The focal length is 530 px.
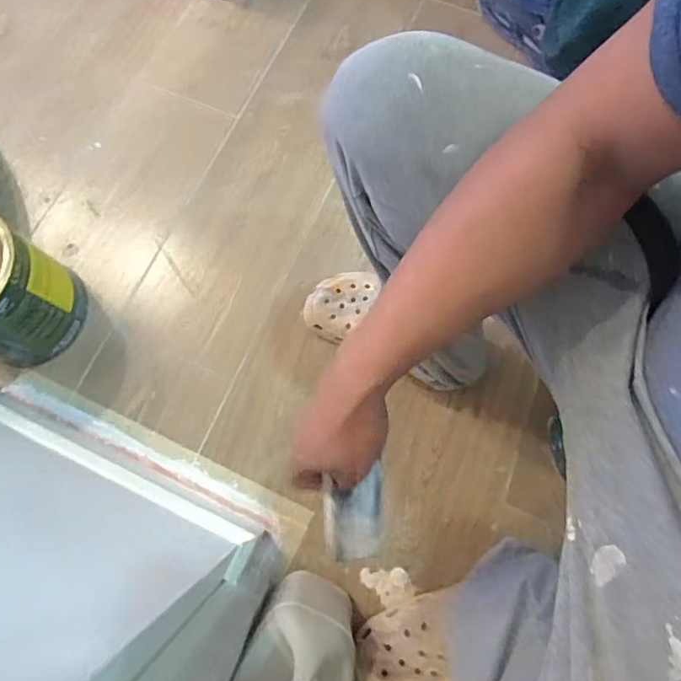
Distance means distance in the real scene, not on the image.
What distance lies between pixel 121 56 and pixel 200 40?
0.147 metres

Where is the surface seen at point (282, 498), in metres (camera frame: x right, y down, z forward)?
(-0.079, 0.205, 0.752)

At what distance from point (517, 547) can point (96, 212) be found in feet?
2.546

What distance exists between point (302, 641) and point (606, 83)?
1.676ft

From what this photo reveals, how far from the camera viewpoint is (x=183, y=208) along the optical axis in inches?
33.22

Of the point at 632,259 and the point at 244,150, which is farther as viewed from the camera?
the point at 244,150

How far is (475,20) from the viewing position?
0.913 m

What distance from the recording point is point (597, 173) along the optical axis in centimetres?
28.8

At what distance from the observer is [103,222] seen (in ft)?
2.705

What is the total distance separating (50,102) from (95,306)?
1.362 ft

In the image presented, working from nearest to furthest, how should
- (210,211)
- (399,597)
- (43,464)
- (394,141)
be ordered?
(394,141), (43,464), (399,597), (210,211)

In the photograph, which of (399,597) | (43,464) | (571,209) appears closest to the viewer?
(571,209)

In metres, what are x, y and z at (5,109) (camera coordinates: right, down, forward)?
(-0.600, -0.415, 0.884)

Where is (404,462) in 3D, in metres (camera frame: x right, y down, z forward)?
(0.088, 0.162, 0.773)

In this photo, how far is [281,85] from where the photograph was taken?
0.882m

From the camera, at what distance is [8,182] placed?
855 mm

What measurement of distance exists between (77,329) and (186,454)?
0.248 meters

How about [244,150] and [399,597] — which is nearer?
[399,597]

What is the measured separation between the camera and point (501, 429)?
769 mm

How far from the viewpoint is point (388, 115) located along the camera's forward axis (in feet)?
1.122

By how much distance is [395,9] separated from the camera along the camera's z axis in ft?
3.007

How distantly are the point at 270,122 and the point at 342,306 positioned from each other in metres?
0.373

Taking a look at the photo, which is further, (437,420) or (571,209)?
(437,420)
